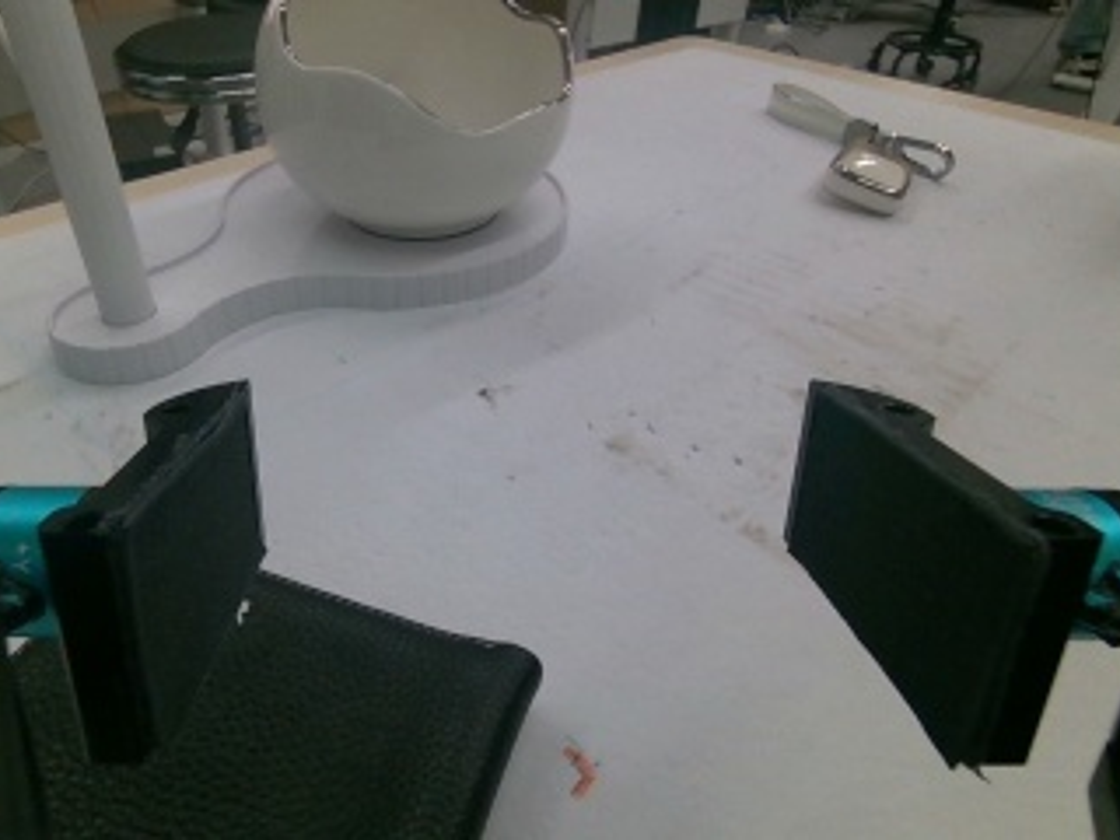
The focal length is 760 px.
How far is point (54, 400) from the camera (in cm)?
27.0
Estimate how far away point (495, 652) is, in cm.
18.5
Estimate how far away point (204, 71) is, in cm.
105.8
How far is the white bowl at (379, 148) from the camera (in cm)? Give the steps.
Physical size ≈ 12.2 cm
Edges: (264, 119), (565, 119)
Size in the image = 565 − 264 = 301 px
Depth = focal length × physical size / size in the image = 760 × 12.2 / 301 = 30.8 cm
